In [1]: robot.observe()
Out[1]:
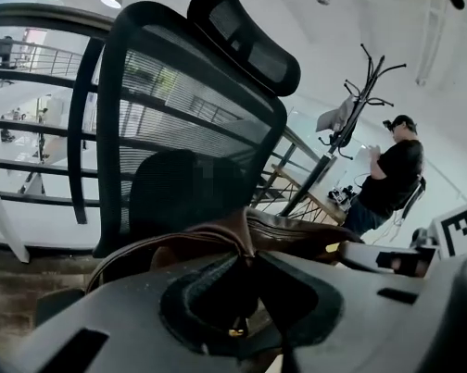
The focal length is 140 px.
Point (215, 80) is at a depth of 25.3 cm.
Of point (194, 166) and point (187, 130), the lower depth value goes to point (187, 130).
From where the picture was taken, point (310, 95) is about 279.1 cm away.
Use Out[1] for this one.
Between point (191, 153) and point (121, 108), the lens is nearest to point (121, 108).
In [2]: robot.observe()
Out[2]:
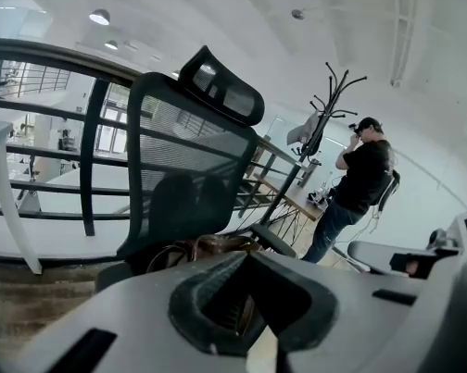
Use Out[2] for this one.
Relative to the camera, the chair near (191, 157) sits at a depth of 43.0 cm.
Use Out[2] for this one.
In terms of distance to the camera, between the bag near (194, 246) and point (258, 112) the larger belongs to point (258, 112).
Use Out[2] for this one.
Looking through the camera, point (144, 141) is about 31.4 cm away.
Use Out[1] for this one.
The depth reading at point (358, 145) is 264.1 cm.
